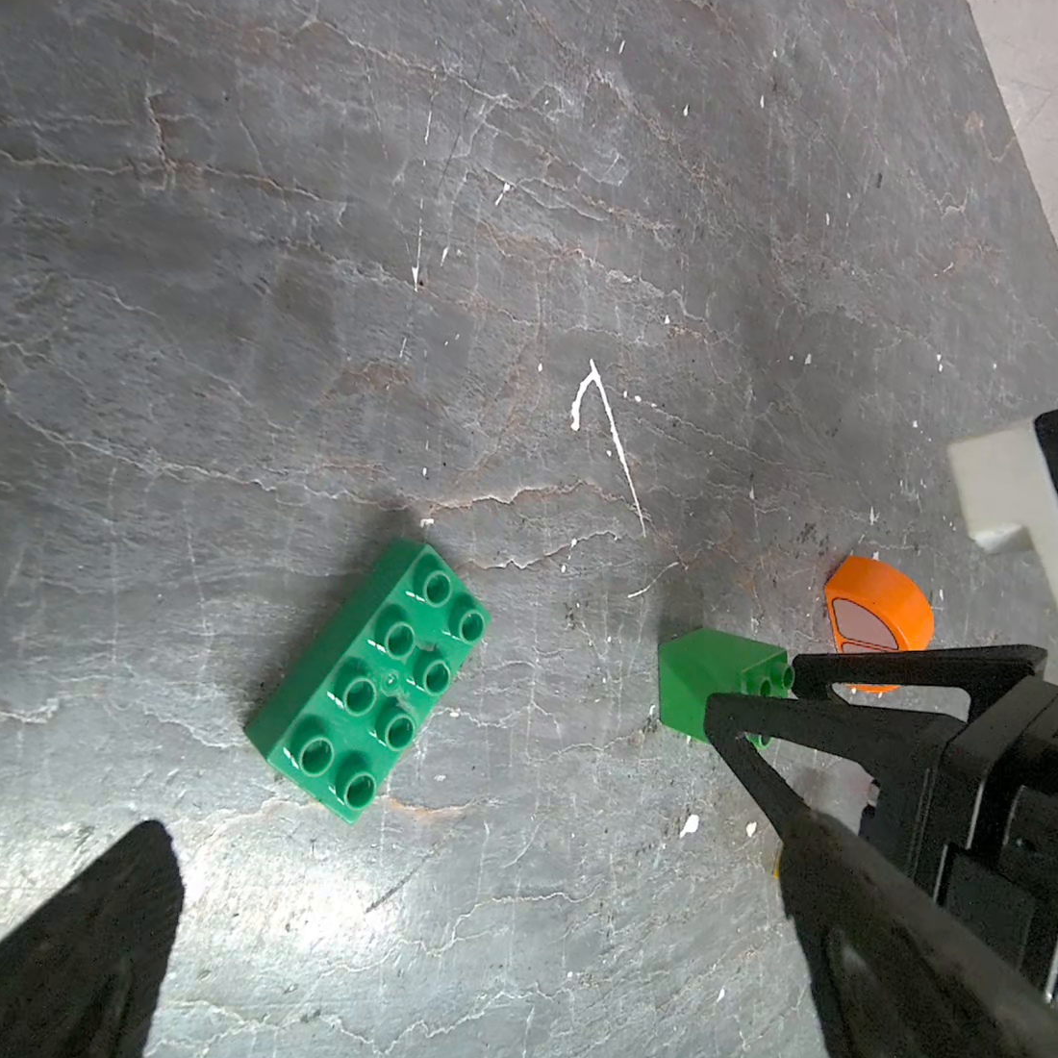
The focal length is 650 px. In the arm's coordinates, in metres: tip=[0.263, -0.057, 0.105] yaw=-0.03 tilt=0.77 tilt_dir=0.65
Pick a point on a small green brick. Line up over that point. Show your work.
Small green brick: at (338, 722)
Where the gripper would land: (297, 716)
Offset right in the picture ≈ 0.010 m
Offset up in the picture ≈ -0.004 m
Picture right, in the arm's axes = (cos(yaw), sin(yaw)) = (cos(-0.03), sin(-0.03)) = (1.000, -0.030)
Picture up, in the arm's axes = (-sin(yaw), cos(yaw)) = (0.030, 1.000)
Move = offset right × picture right + offset up × picture up = 0.010 × (1.000, -0.030) + (-0.004) × (0.030, 1.000) = (0.010, -0.004) m
Goal = tip + move = (0.263, -0.057) + (0.010, -0.004) = (0.273, -0.061) m
Distance to move = √(0.010² + (-0.004)²) = 0.011 m
Lined up before moving (within 0.02 m)? 0.011 < 0.02, so yes
